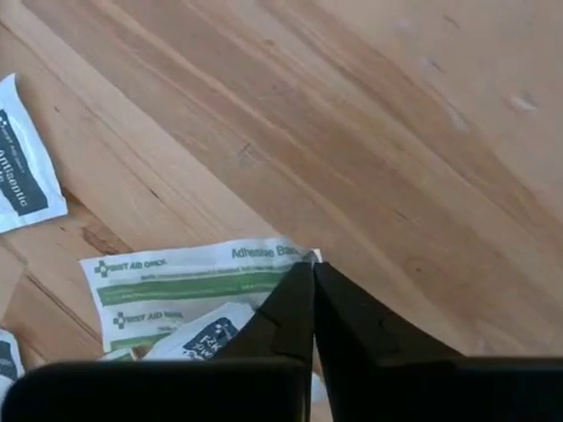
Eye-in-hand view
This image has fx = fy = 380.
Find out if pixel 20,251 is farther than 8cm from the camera Yes.
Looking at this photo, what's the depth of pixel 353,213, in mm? 100mm.
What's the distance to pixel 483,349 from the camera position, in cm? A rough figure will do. 10cm.
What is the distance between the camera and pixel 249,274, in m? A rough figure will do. 0.11m.
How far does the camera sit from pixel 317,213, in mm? 103mm.
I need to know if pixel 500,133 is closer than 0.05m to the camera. No.
